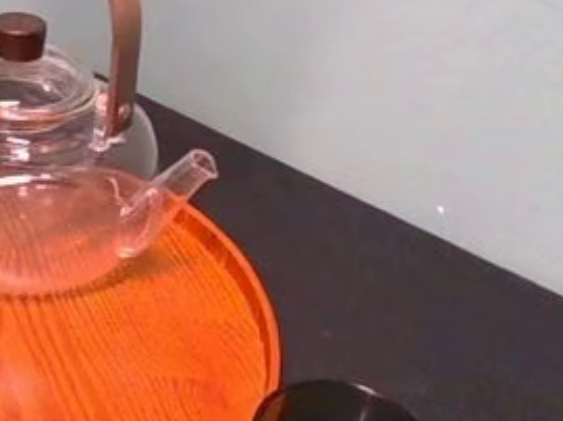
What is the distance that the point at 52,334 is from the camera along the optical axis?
0.384 metres

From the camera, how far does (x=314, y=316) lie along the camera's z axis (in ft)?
1.469

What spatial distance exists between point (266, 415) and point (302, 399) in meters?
0.023

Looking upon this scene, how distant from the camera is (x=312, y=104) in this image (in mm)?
588

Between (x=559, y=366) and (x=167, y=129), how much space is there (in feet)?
1.032

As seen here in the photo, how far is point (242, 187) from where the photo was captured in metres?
0.555

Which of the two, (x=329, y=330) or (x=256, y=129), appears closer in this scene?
(x=329, y=330)

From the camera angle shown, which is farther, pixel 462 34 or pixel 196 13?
pixel 196 13

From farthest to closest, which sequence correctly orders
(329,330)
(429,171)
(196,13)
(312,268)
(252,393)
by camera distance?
1. (196,13)
2. (429,171)
3. (312,268)
4. (329,330)
5. (252,393)

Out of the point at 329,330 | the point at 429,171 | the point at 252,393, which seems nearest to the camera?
the point at 252,393

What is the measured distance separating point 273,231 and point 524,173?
15.2 centimetres

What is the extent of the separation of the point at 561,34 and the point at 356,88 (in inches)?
5.06

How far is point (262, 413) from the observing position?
0.294 m

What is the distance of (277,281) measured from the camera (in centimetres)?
46.9

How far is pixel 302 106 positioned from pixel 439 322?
198 millimetres

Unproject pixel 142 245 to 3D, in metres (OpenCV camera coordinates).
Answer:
(-0.070, 0.017, 0.408)

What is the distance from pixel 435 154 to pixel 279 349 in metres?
0.209

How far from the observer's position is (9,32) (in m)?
0.380

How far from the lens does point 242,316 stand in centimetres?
42.7

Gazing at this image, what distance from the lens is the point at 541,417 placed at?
41.2cm

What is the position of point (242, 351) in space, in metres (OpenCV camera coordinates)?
(-0.019, 0.069, 0.402)

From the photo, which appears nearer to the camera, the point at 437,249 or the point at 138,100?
the point at 437,249

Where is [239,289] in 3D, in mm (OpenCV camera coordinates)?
(-23, 43, 444)
